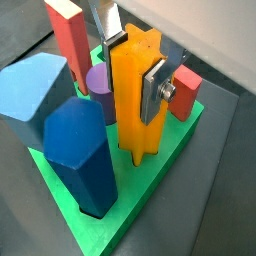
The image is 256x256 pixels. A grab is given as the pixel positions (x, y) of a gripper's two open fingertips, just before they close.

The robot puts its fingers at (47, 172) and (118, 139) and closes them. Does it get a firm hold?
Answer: Yes

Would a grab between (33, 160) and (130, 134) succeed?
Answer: Yes

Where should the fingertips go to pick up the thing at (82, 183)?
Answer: [[43, 179], [118, 130]]

